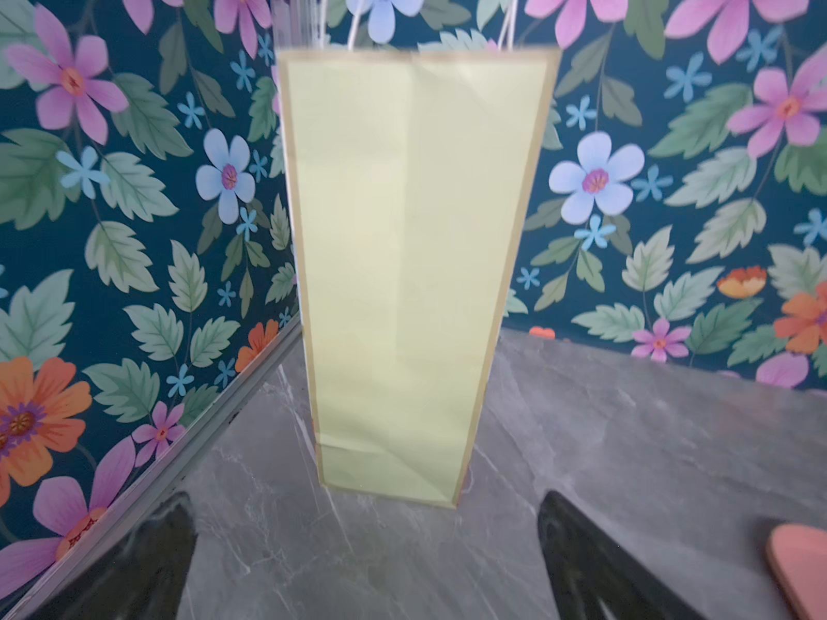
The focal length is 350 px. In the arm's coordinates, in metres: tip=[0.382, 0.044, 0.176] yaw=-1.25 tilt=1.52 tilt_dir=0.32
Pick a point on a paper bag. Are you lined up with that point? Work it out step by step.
Paper bag: pixel (414, 134)
Where the gripper would land if it went straight down: below the picture
Gap right in the picture ~ 0.018 m
Gap up in the picture ~ 0.102 m
Picture right, in the arm's axes = (cos(yaw), sin(yaw)) = (cos(-1.25), sin(-1.25)) = (0.315, -0.949)
Picture up, in the arm's axes = (-sin(yaw), cos(yaw)) = (0.949, 0.315)
Move = gap right * picture right + gap up * picture up = 0.018 * (0.315, -0.949) + 0.102 * (0.949, 0.315) = (0.102, 0.015) m
New position = tip + move = (0.382, 0.044) + (0.102, 0.015) = (0.484, 0.059) m
Length of the move = sqrt(0.102**2 + 0.015**2) = 0.103 m
Lined up (within 0.02 m)? 0.103 >= 0.02, so no
